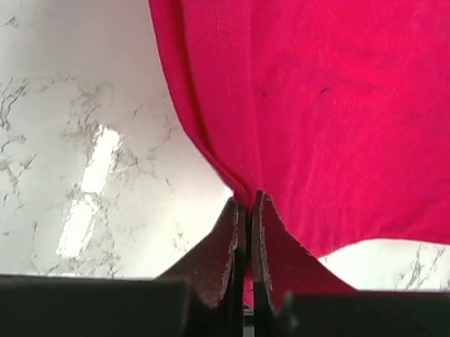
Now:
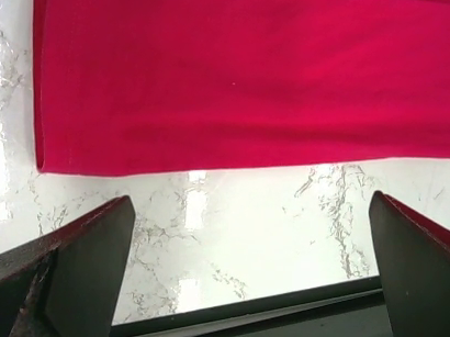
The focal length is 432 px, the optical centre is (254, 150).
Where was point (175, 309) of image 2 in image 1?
[115, 272]
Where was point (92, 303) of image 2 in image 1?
on the gripper
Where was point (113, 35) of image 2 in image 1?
out of view
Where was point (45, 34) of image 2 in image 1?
out of view
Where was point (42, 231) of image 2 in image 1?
out of view
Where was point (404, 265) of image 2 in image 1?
on the gripper
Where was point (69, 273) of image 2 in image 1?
on the gripper
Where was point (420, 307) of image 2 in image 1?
on the gripper
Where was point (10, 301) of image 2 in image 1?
on the gripper
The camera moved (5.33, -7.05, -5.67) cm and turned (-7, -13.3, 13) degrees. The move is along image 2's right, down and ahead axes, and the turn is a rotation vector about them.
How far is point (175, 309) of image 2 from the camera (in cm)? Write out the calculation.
Same point in image 1: (115, 272)
Lens distortion: small
Corrected for the turn = (115, 272) rotated by (7, 13.3, -13) degrees = (244, 228)
Shift in y = 228 - 309 = -81 px
Pixels from centre = 228 - 150 = 78 px
Depth = (focal length × move down - pixels from centre × move ahead) / shift = (432 × (-7.05) - 78 × (-5.67)) / (-81) = (-3045.6 - (-442.26)) / (-81) = -2603.34 / (-81) = 32.1 cm
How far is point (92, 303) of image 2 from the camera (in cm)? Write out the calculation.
Same point in image 1: it moves with the camera, so can't triangulate
Estimated depth ≈ 10.9 cm
